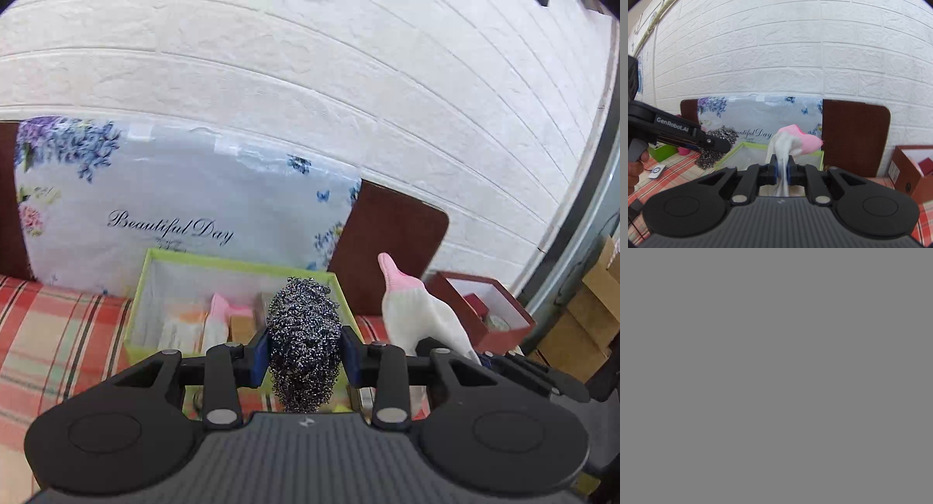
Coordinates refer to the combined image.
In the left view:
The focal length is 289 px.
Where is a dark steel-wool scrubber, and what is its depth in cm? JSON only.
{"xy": [304, 341], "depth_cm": 12.6}
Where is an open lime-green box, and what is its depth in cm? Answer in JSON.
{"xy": [154, 271], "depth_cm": 36.0}
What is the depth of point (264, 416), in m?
0.061
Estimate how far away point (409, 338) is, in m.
0.190
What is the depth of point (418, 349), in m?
0.182
